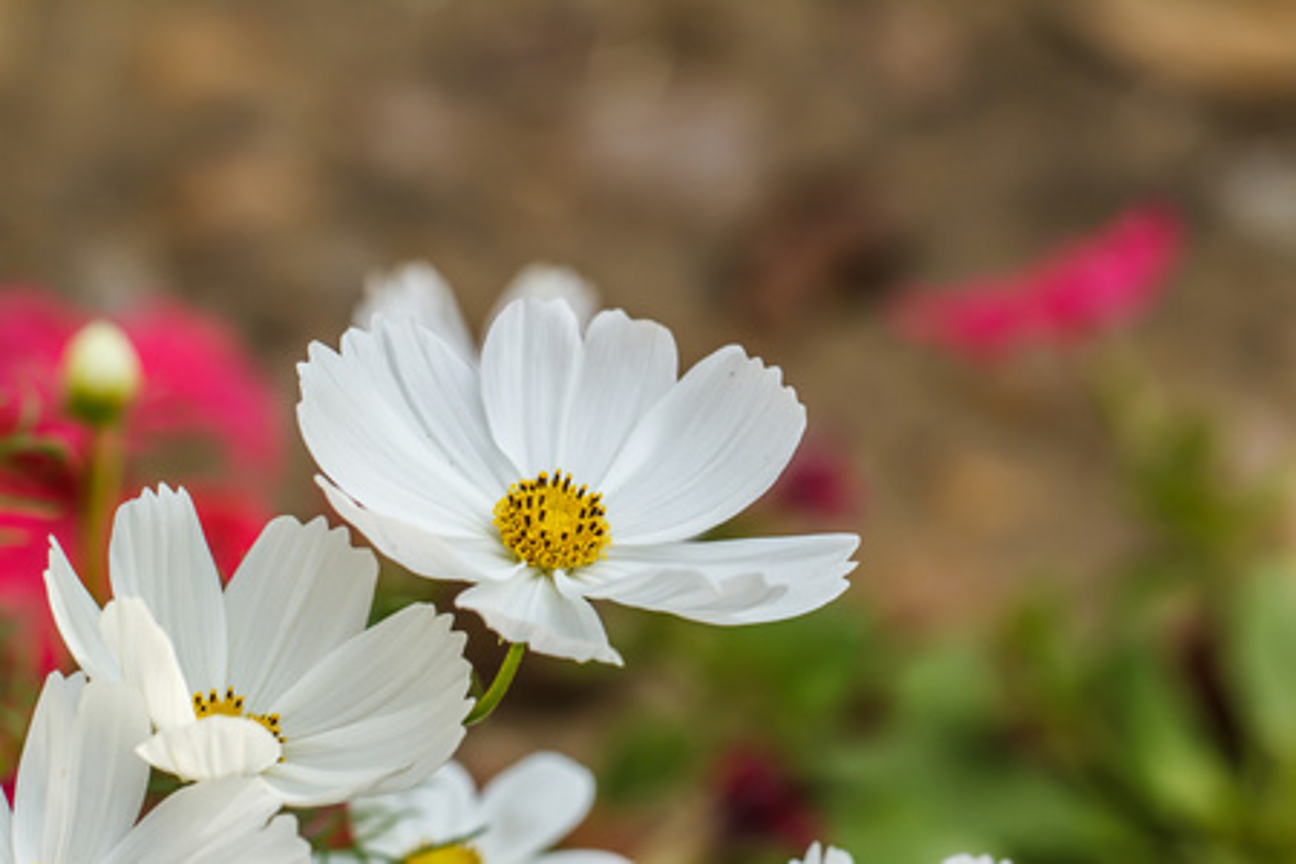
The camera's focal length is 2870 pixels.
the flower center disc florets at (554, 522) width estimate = 1.4 cm
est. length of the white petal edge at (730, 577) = 3.1 cm
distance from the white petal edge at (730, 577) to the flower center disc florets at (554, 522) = 3.2 cm
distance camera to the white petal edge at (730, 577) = 32.3 cm
